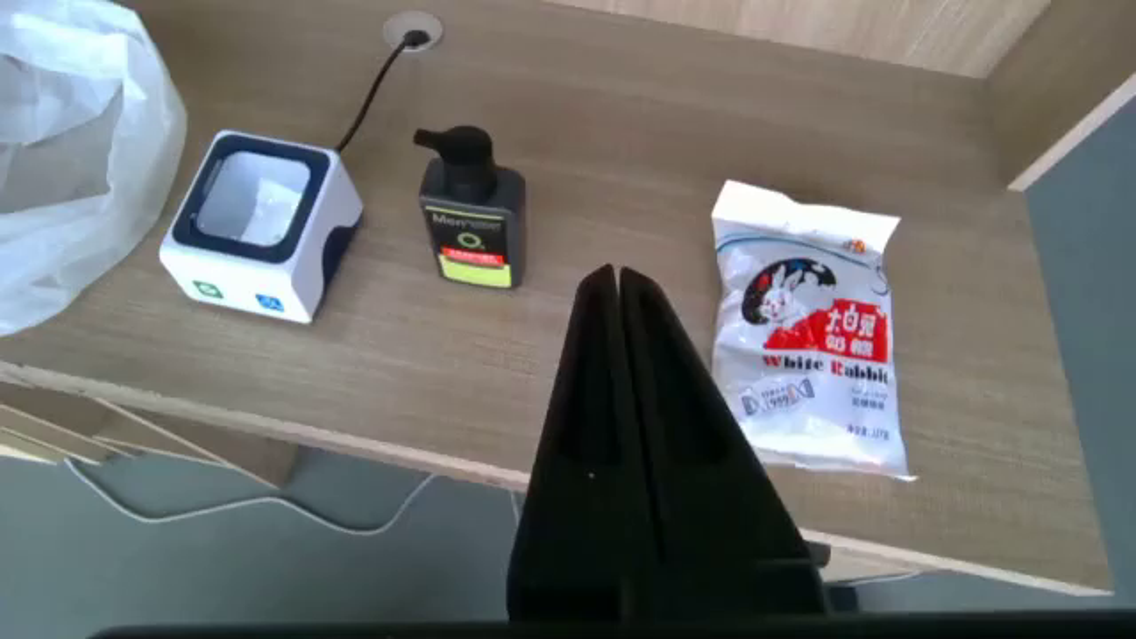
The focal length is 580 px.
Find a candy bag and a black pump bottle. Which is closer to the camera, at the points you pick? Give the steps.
Candy bag: at (808, 329), depth: about 41.4 cm
Black pump bottle: at (473, 224), depth: about 37.4 cm
Depths: 37.4 < 41.4
Closer to the camera: black pump bottle
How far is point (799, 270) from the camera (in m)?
0.43
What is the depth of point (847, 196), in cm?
52.3
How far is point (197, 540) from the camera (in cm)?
100.0
